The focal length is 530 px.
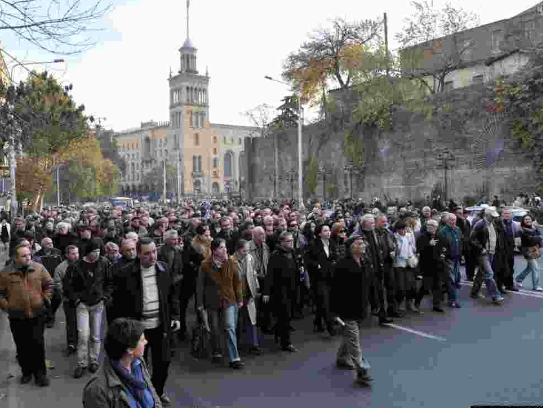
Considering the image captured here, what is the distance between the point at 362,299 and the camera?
6362 millimetres

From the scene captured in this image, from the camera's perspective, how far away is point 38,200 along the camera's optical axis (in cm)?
4722

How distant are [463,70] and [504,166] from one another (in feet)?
60.2

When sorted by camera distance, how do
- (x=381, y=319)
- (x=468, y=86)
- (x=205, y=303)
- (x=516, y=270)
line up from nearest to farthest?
(x=205, y=303) < (x=381, y=319) < (x=516, y=270) < (x=468, y=86)

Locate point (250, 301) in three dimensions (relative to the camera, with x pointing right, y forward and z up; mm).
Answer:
(-302, 7747, -1417)

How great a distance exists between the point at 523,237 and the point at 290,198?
34651mm

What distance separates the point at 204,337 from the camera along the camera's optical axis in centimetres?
731

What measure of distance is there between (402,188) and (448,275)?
2458 cm

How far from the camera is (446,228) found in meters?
10.1

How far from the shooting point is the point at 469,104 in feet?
98.5

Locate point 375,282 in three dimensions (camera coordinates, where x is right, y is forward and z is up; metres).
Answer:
(1.63, 8.32, -1.23)

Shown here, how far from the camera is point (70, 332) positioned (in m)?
8.00

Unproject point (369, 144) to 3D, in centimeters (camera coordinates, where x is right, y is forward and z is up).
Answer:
(677, 3671, 412)

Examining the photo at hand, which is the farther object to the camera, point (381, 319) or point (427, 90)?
point (427, 90)

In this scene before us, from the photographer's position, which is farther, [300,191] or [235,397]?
[300,191]

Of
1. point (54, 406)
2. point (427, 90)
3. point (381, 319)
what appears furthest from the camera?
point (427, 90)

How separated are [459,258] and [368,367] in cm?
477

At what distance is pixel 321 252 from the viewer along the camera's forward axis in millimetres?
8549

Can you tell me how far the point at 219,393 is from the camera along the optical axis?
20.1 feet

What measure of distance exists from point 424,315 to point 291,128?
41.7m

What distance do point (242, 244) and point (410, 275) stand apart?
3512mm

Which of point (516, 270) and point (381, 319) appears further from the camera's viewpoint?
point (516, 270)

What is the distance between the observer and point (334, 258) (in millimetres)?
8611
